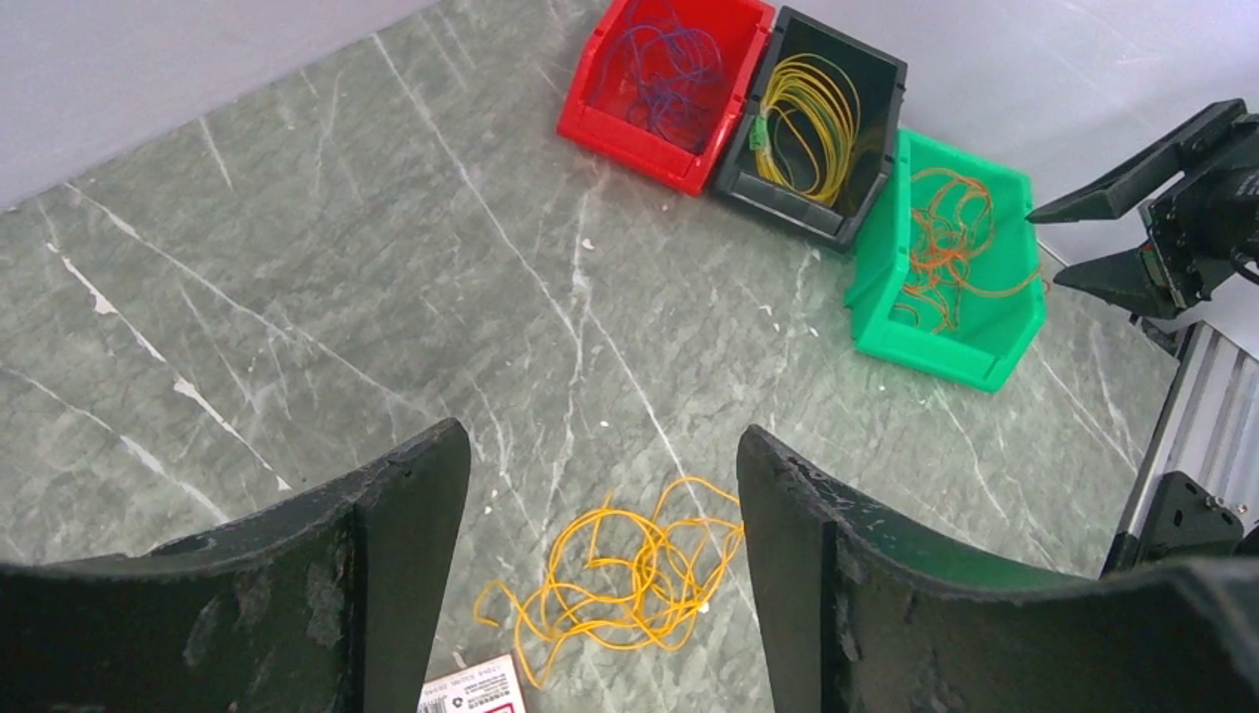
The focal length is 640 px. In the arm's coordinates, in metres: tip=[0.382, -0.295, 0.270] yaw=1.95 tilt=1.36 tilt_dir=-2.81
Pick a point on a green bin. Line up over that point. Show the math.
Green bin: at (973, 352)
Going straight down, the gripper lands at: (517, 585)
Error right in the picture: about 0.318 m
Error up in the picture: about 0.171 m
Picture right, in the arm's axes = (cos(yaw), sin(yaw)) = (cos(1.95), sin(1.95)) = (-0.370, 0.929)
Picture up, in the arm's axes = (-sin(yaw), cos(yaw)) = (-0.929, -0.370)
Move = error right * picture right + error up * picture up = 0.318 * (-0.370, 0.929) + 0.171 * (-0.929, -0.370) = (-0.277, 0.232) m
New position = tip + move = (0.382, -0.295) + (-0.277, 0.232) = (0.105, -0.063) m
Distance to move = sqrt((-0.277)^2 + 0.232^2) = 0.361 m
Lined up to begin with (within 0.02 m)? 0.361 >= 0.02, so no
